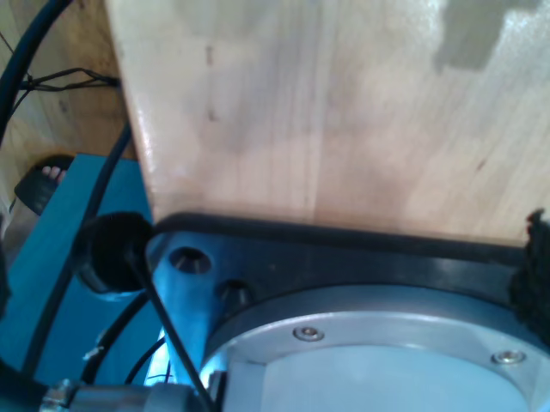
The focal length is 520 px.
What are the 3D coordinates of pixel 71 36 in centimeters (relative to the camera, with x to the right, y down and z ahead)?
(-43.2, -37.1, 113.3)

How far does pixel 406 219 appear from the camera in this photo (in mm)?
132

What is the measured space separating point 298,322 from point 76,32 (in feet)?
3.764

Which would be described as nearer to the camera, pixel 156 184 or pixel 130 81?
pixel 130 81

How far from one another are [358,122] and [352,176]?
16mm

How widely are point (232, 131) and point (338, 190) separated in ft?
0.097

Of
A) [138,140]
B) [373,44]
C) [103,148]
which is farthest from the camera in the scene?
[103,148]

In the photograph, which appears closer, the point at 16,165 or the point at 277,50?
the point at 277,50

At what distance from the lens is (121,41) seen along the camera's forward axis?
0.106 m

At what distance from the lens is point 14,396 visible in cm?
17.0

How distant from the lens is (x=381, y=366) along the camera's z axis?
13.5 cm

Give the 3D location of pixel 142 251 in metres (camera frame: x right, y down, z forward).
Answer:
(-0.038, 0.012, 0.153)

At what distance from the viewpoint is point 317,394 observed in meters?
0.134

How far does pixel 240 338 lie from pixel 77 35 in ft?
3.737

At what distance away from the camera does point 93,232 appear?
0.150 metres

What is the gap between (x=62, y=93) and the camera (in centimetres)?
125.9

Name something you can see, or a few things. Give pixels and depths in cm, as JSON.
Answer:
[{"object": "wooden tabletop", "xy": [326, 112], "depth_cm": 11.1}, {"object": "black plate", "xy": [361, 257], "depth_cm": 13.5}]

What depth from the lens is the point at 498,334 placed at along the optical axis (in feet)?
0.440
